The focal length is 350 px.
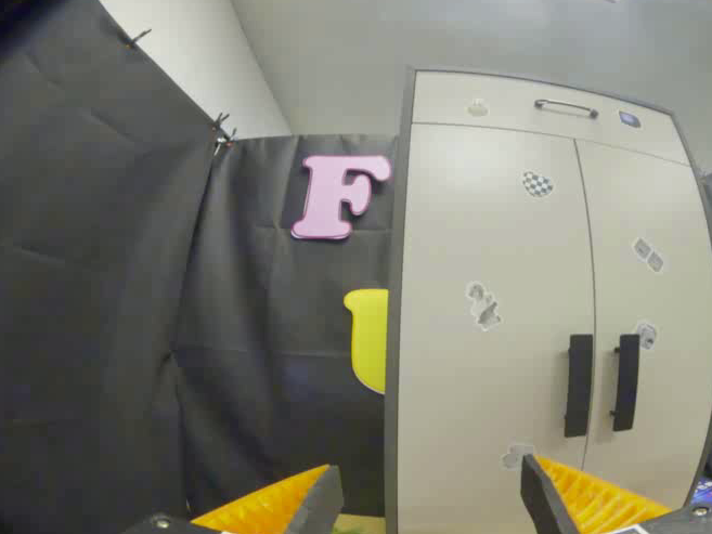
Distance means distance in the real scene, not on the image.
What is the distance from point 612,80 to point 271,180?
1.963 m

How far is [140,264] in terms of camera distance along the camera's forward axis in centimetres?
86.4

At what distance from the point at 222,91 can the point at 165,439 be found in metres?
1.768

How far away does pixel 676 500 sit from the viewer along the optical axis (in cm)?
25.8

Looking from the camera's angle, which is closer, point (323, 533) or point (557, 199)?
point (323, 533)

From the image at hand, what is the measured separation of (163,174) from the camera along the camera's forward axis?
38.10 inches

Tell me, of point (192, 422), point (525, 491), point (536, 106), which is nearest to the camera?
point (525, 491)

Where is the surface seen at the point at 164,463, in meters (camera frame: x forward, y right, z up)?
(0.741, -0.602, -0.605)

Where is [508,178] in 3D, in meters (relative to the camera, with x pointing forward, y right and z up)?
(0.459, 0.217, 0.154)

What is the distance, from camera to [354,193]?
108.9cm

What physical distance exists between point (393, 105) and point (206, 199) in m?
1.550

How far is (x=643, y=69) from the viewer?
113.9 centimetres

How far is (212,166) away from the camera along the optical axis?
3.887 feet

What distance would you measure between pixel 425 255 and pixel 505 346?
172 millimetres

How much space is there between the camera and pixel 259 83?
6.192 ft

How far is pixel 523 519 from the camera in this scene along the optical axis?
33.2 cm

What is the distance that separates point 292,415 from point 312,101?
7.239ft

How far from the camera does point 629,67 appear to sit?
1.184 metres

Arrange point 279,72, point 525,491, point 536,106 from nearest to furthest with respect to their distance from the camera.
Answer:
1. point 525,491
2. point 536,106
3. point 279,72

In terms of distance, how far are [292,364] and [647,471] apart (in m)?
0.904

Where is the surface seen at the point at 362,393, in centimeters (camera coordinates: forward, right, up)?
(89.5, 0.7, -39.3)

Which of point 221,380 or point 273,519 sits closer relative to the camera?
point 273,519
